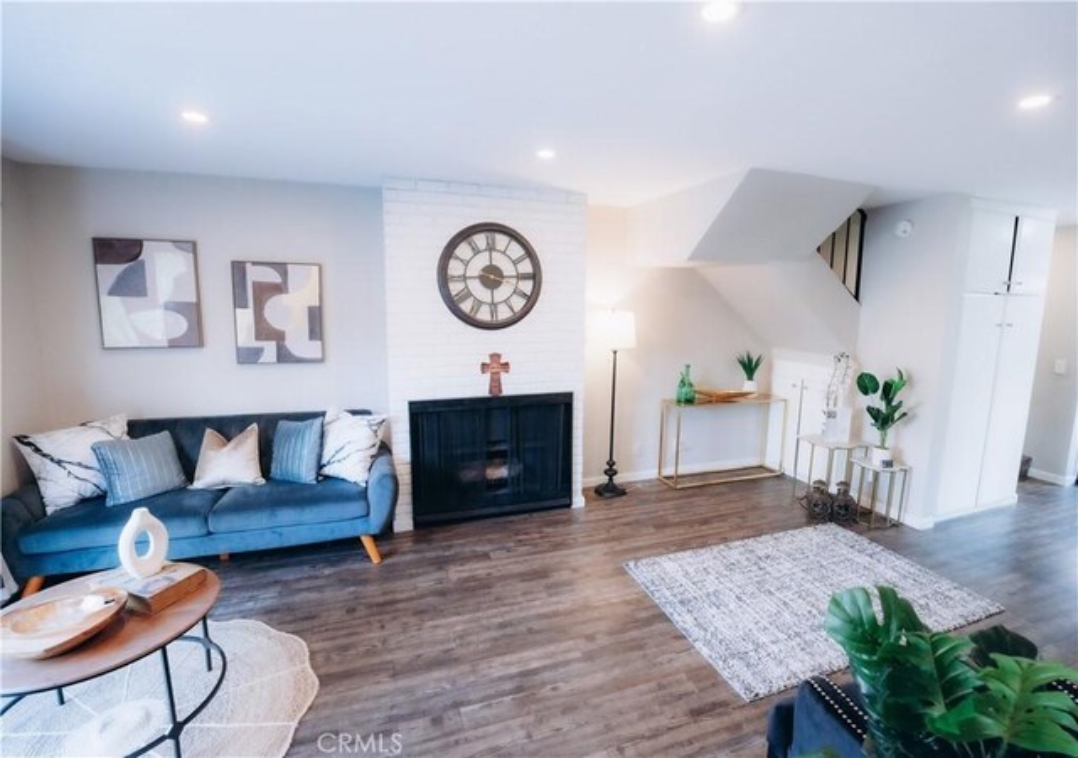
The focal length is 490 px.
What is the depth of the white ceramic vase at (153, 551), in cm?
193.8
